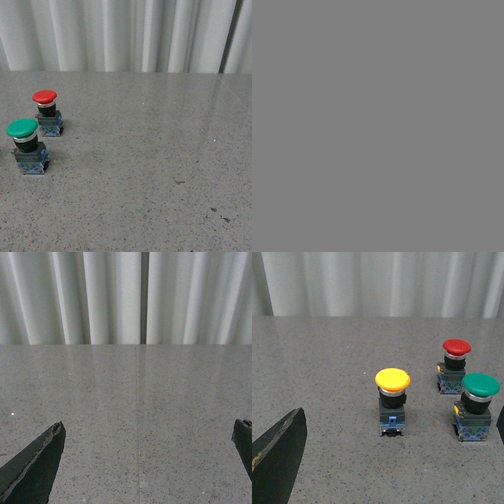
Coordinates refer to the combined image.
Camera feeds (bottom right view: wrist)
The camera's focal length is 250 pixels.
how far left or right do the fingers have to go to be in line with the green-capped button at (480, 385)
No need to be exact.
Right by 103 millimetres
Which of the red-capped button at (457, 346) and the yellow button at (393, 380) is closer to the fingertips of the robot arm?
The yellow button
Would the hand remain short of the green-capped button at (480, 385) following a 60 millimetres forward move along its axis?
Yes
